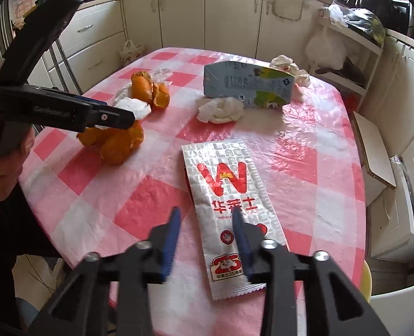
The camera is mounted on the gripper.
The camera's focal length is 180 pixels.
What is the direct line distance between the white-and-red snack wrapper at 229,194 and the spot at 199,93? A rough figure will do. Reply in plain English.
Straight-line distance, the white-and-red snack wrapper at 229,194 to the spot at 199,93: 180mm.
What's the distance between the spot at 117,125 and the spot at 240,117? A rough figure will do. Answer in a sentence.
The actual distance between the spot at 117,125 and the spot at 240,117 is close to 148mm.
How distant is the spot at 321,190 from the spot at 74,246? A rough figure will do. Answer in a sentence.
Between the spot at 74,246 and the spot at 321,190, the distance is 240mm.
